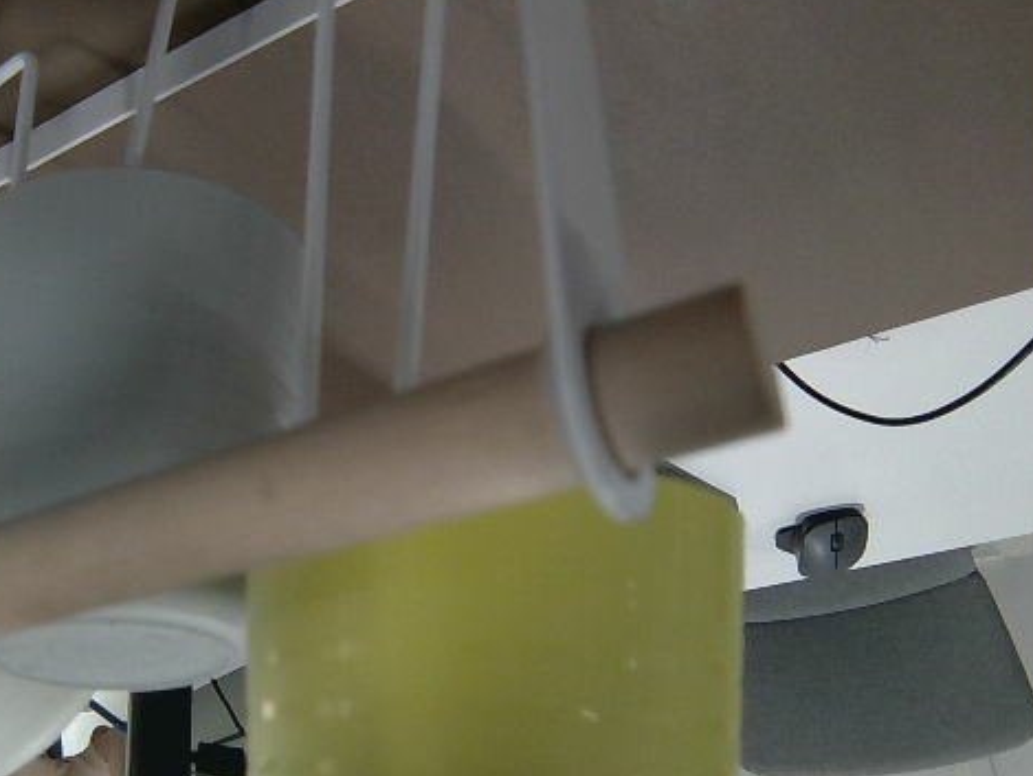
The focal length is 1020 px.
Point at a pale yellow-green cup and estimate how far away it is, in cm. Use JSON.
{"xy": [495, 693], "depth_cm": 11.3}
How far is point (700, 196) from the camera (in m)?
0.332
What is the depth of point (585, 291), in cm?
9.2
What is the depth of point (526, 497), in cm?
9.4
